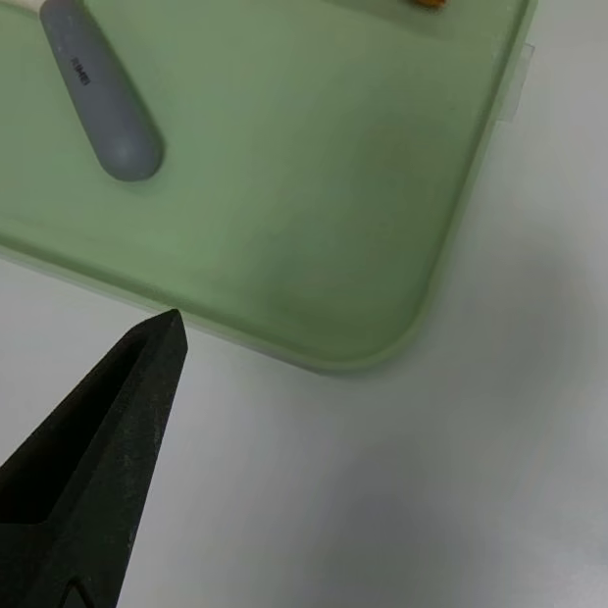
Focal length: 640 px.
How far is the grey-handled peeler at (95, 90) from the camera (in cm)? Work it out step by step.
Real size ≈ 2.4 cm
Endpoints: (73, 101), (128, 74)
Apparent size = sqrt((128 - 73)^2 + (101 - 74)^2) = 61 px
Depth = focal length * real size / apparent size = 640 * 2.4 / 61 = 25.2 cm
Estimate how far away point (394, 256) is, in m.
0.240
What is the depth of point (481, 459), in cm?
23.1
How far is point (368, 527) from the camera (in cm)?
23.6
